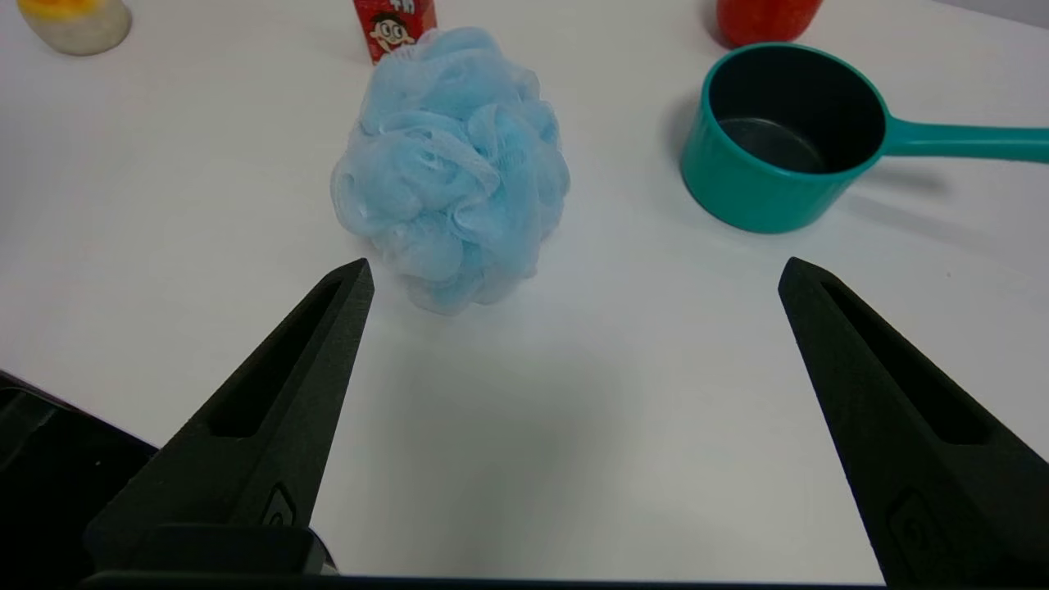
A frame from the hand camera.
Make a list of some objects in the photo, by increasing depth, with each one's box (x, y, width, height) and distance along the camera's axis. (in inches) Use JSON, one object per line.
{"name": "blue mesh bath sponge", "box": [331, 28, 239, 286], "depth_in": 9.8}
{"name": "teal plastic ladle", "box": [681, 43, 368, 190], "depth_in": 15.2}

